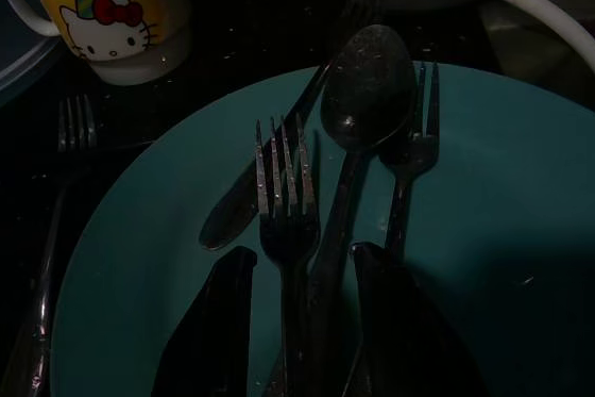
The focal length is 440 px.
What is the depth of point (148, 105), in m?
0.258
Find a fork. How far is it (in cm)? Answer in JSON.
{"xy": [289, 236], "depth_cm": 16.7}
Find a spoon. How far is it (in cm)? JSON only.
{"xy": [366, 88], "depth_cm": 19.1}
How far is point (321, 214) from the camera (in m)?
0.176
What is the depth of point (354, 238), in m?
0.167
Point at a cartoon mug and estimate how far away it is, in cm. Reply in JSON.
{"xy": [122, 7], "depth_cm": 23.4}
